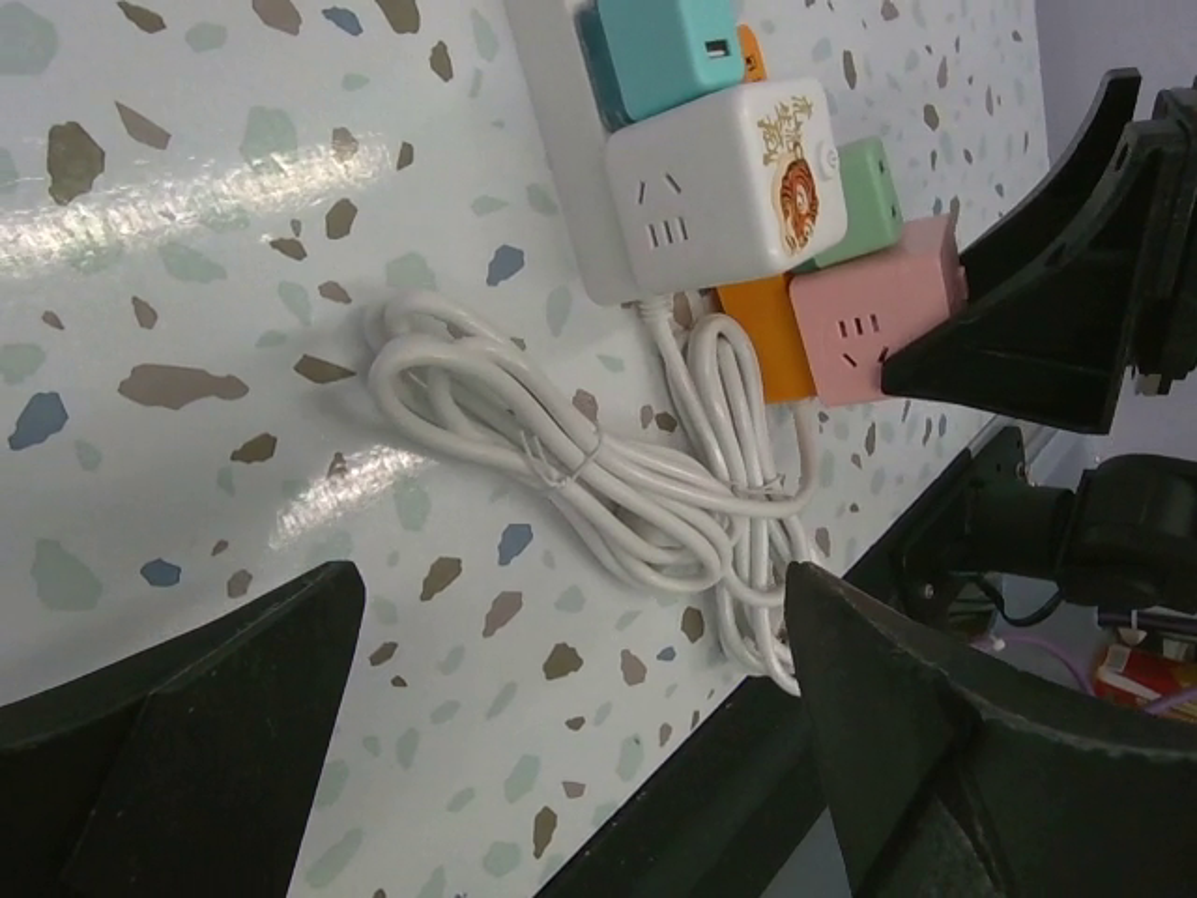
Taking image rows numbered from the top, is the row of the teal plug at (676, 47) minus the row of the white cube at (724, 182) positive or negative?
Negative.
In standard image coordinates, where y grows downward, which of the teal plug or the white cube at (724, 182) has the larger y value?
The white cube.
